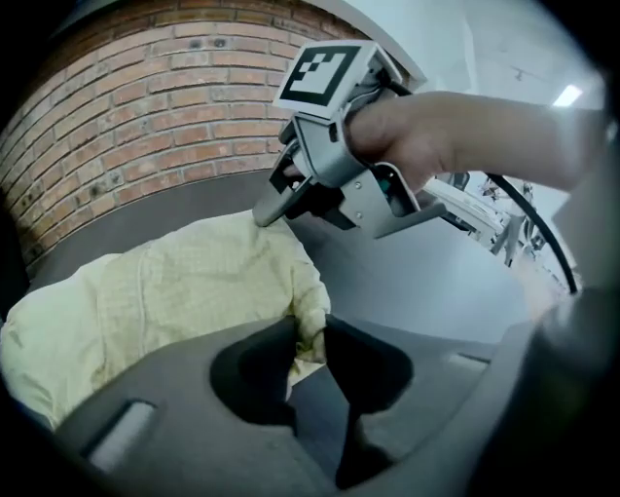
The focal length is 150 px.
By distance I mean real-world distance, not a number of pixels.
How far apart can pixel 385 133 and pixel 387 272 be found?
14.1 cm

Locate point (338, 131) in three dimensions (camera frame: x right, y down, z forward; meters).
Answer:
(0.016, -0.068, 0.071)

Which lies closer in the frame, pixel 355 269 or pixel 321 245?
pixel 355 269

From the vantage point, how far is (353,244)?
0.20 metres

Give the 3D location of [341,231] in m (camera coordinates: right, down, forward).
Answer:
(0.046, -0.025, 0.214)

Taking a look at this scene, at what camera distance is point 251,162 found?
0.45 meters

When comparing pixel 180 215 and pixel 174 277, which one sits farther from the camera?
pixel 180 215

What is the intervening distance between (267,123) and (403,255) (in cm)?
55.4

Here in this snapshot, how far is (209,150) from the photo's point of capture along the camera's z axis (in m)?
0.35

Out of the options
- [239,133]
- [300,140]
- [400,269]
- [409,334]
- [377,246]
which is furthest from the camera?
[239,133]

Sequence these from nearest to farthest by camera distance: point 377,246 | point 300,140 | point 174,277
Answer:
point 300,140 → point 174,277 → point 377,246

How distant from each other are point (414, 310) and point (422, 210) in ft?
0.35

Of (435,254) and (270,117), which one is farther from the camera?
(270,117)

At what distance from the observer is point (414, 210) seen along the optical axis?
0.283ft

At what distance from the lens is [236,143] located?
1.269 ft

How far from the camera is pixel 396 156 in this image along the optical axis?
0.08m

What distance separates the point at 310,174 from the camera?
0.378 feet

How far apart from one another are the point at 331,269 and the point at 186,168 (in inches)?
20.57

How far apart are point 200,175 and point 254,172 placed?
0.18m

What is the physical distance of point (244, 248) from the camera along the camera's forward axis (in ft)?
0.49

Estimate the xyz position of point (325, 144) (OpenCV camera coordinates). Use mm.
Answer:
(10, -65, 80)

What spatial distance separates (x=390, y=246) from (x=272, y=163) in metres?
0.50

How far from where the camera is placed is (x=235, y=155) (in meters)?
0.41
